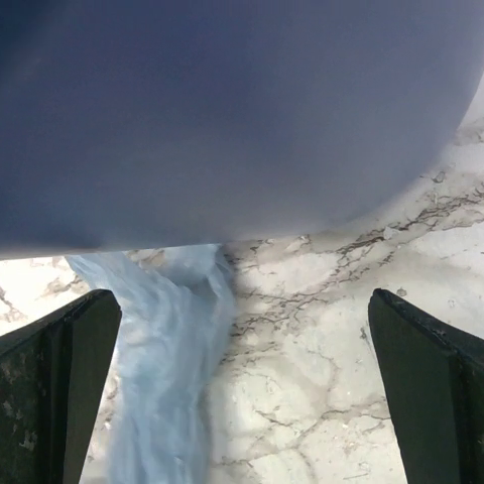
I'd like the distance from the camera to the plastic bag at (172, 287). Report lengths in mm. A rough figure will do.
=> roughly 328mm
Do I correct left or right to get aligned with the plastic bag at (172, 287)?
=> left
